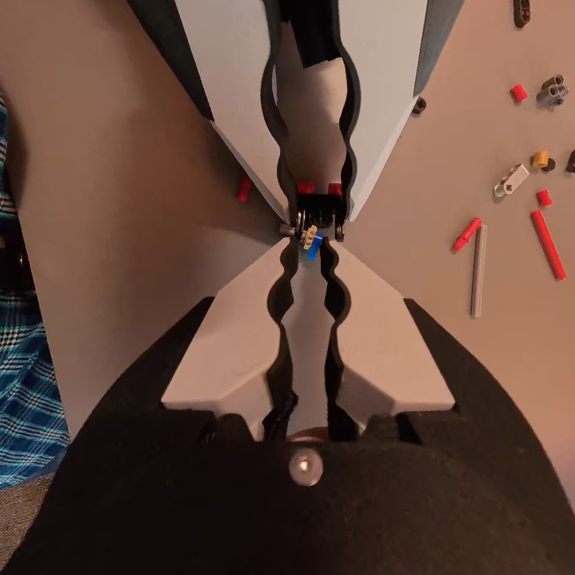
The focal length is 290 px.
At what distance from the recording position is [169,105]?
5.25 inches

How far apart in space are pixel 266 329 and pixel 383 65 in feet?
0.27

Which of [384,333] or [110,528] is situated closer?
[110,528]

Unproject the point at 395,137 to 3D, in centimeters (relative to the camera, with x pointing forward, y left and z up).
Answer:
(9.8, -3.9, 5.4)

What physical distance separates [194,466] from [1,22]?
18.7cm

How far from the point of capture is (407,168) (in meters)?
0.15

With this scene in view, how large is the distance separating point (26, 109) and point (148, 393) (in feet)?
0.46

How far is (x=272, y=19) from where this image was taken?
0.235ft

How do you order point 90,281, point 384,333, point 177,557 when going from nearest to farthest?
point 177,557, point 384,333, point 90,281

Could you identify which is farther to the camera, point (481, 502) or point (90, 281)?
point (90, 281)

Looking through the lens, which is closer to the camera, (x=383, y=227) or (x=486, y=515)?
(x=486, y=515)

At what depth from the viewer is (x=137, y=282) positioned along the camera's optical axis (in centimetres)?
13.9

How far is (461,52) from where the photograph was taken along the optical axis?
0.15m

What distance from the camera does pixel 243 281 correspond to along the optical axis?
101 mm

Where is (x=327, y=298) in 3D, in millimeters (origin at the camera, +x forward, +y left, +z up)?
(111, -16, -4)

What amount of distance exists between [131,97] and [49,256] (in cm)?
7.9

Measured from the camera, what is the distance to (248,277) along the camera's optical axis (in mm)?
102

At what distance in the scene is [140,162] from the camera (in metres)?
0.13

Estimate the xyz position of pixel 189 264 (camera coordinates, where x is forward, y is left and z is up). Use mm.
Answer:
(142, 46, 12)

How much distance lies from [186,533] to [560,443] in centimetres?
23.7

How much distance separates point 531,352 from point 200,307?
195 mm

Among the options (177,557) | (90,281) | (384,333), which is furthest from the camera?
(90,281)

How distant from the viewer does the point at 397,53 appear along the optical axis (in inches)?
2.99
